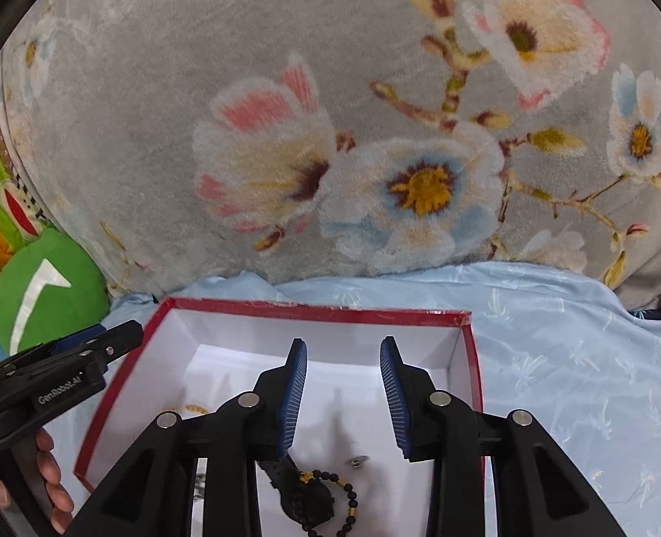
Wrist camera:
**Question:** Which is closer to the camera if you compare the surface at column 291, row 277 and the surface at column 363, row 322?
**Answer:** The surface at column 363, row 322

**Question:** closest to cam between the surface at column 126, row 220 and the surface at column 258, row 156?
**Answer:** The surface at column 258, row 156

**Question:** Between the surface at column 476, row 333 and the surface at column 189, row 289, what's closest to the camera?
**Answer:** The surface at column 476, row 333

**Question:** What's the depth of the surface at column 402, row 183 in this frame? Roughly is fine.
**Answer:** ~11 inches

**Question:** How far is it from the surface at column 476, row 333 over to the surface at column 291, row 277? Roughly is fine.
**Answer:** ~10 inches

